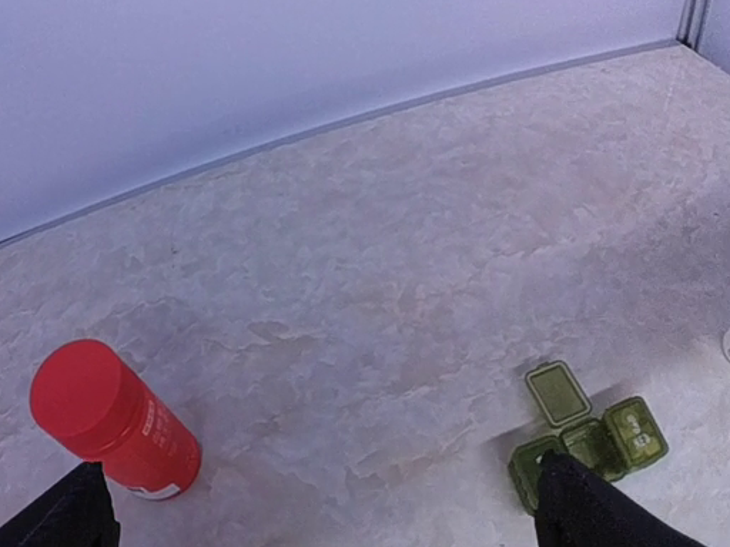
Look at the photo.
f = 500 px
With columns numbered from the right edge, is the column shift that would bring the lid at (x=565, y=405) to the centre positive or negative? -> Positive
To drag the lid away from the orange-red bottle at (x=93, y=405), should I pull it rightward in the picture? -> Yes
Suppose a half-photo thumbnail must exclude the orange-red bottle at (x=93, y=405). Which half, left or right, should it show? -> Right
